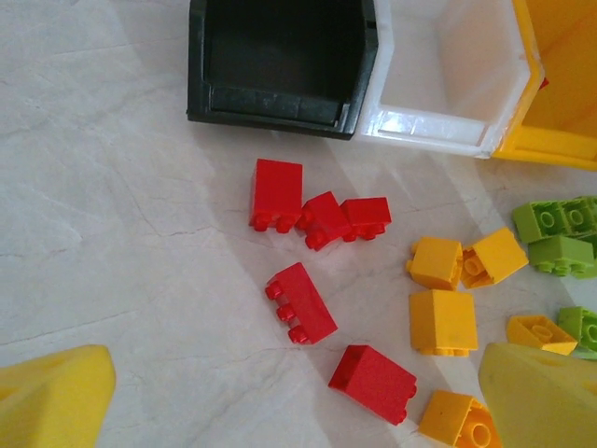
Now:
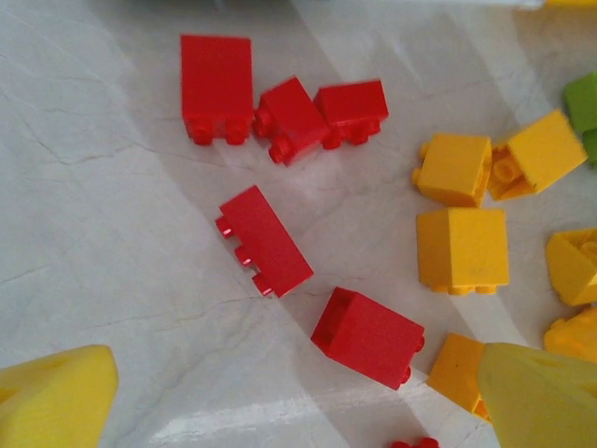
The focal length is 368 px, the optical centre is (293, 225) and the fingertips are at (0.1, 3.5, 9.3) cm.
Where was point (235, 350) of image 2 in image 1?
[269, 390]
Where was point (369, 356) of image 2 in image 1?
[376, 396]
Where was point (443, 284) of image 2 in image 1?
[429, 347]
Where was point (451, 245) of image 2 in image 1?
[435, 316]
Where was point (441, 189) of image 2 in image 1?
[427, 276]
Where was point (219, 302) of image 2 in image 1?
[260, 350]
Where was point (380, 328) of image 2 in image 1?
[384, 374]
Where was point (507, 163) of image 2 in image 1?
[474, 261]
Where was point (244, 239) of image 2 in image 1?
[291, 299]
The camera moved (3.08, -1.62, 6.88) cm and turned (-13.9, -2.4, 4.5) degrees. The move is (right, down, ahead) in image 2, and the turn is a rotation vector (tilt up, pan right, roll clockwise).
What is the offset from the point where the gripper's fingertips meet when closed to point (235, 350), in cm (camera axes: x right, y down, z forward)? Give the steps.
Same point in image 1: (269, 390)
Lens distortion: small
With the camera's turn undone = (269, 390) rotated by (13.9, 2.4, -4.5) degrees = (294, 292)
Parallax in x = 294 - 235 = 59 px
Pixels from centre = 294 - 293 = 1 px
Depth = (focal length * move right - pixels from centre * move ahead) / parallax = (368 * 3.08 - 1 * 6.88) / 59 = (1133.44 - 6.88) / 59 = 1126.56 / 59 = 19.1 cm
Right of the camera = (x - centre x) * depth / focal length = (235 - 293) * 19.1 / 368 = -3.0 cm
Down from the camera = (y - centre y) * depth / focal length = (350 - 225) * 19.1 / 368 = 6.5 cm
From the fingertips = (right, down, depth) - fingertips = (-3.0, 6.5, 19.1) - (0.1, 3.5, 9.3) = (-3.1, 3.0, 9.8) cm
Between the fingers? no
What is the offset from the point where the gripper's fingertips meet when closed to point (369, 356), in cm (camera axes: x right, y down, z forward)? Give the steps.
Same point in image 1: (376, 396)
Lens distortion: small
With the camera's turn undone = (376, 396) rotated by (13.9, 2.4, -4.5) degrees = (395, 291)
Parallax in y = 291 - 356 = -65 px
Pixels from centre = 291 - 225 = 66 px
Depth = (focal length * move down - pixels from centre * move ahead) / parallax = (368 * (-1.62) - 66 * 6.88) / (-65) = (-596.16 - 454.08) / (-65) = -1050.24 / (-65) = 16.2 cm
Right of the camera = (x - centre x) * depth / focal length = (369 - 293) * 16.2 / 368 = 3.3 cm
Down from the camera = (y - centre y) * depth / focal length = (356 - 225) * 16.2 / 368 = 5.8 cm
From the fingertips = (right, down, depth) - fingertips = (3.3, 5.8, 16.2) - (0.1, 3.5, 9.3) = (3.2, 2.3, 6.9) cm
Between the fingers? no
